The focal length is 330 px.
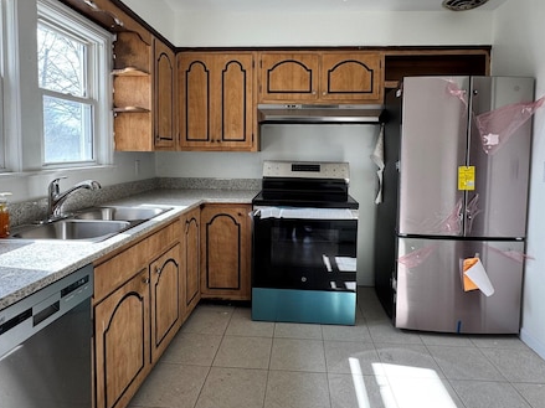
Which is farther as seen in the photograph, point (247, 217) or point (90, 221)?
point (247, 217)

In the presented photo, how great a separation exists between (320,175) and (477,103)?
1.27 meters

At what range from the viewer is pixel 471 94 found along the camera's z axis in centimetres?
206

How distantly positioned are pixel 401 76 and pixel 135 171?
244 centimetres

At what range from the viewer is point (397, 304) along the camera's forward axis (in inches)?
94.0

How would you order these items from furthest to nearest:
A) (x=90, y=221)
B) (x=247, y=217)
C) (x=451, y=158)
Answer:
(x=247, y=217)
(x=451, y=158)
(x=90, y=221)

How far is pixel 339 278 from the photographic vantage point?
8.08 ft

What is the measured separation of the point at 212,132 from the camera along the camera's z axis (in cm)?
279

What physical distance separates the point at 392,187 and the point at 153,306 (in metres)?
1.77

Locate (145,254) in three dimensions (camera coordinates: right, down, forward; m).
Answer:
(-0.63, 0.24, 1.71)

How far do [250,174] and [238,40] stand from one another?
119cm

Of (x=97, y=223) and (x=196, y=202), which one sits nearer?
(x=97, y=223)

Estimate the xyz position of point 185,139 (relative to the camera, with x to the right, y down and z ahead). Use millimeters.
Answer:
(-743, -567, 2814)

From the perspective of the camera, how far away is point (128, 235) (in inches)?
59.2

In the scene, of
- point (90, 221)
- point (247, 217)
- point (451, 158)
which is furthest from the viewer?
point (247, 217)

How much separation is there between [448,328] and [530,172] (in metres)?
1.18

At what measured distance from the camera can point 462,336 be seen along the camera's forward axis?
2.38m

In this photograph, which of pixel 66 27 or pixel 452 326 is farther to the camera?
pixel 452 326

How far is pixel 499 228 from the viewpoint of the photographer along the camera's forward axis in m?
2.20

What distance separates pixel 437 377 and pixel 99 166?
2459mm

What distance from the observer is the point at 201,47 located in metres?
2.72

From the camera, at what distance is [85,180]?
212 cm

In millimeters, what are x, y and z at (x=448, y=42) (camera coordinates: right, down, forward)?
(1475, -1355, 2598)
